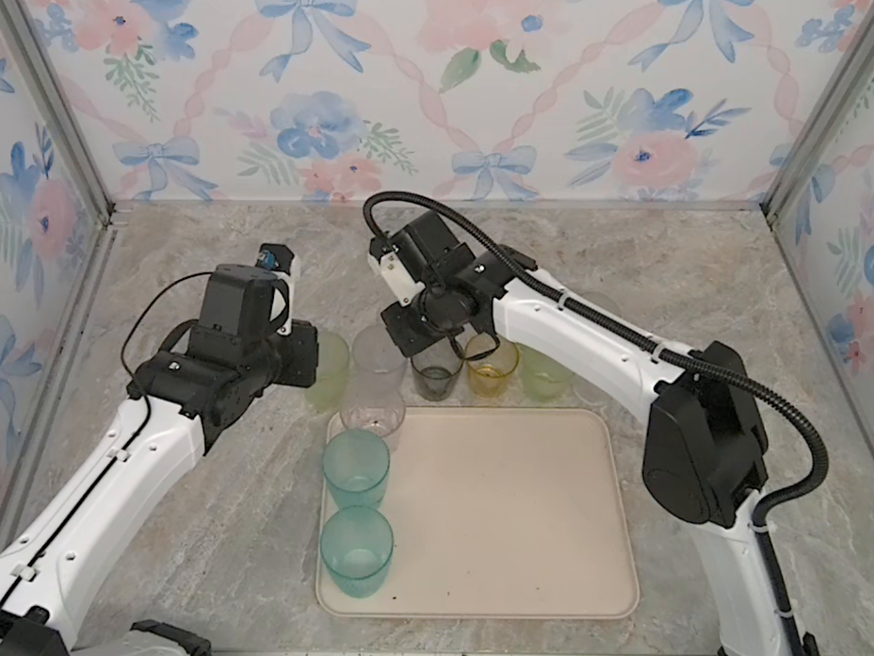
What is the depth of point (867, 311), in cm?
105.1
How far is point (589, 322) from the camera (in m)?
0.617
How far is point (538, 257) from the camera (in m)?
1.182
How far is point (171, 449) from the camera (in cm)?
52.3
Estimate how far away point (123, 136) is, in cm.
116.8
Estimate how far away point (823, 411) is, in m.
0.995
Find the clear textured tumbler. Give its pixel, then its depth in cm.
(378, 406), 95.6 cm
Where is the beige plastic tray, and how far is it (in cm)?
(521, 516), 89.0 cm
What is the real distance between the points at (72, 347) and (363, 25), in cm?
65.6
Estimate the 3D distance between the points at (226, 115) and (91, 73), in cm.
20.7
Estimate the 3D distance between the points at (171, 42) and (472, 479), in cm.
75.9
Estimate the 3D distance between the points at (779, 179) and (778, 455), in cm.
53.0
